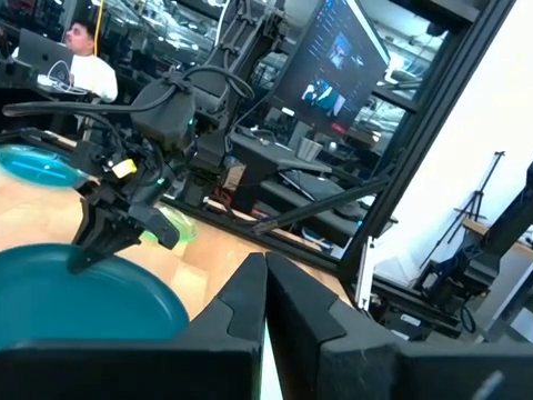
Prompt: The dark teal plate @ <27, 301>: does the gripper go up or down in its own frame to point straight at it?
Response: down

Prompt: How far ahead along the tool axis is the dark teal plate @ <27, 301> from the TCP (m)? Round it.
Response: 0.18 meters

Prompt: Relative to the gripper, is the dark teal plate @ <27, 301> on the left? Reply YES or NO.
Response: YES

